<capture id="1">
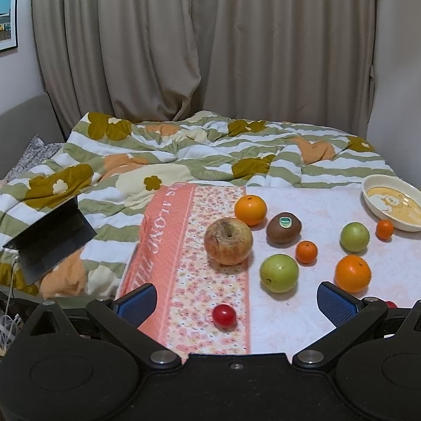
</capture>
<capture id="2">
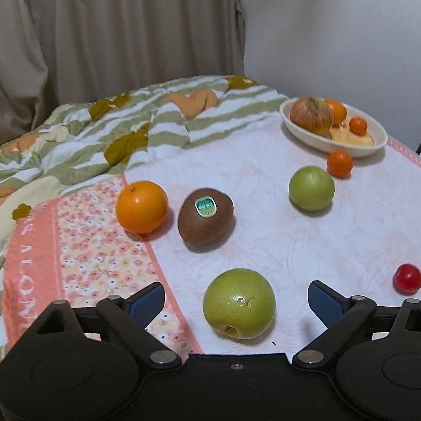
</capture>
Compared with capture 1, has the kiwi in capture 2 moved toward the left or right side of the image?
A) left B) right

A) left

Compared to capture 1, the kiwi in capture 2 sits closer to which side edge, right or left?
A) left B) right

A) left

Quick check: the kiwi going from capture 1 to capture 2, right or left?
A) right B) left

B) left

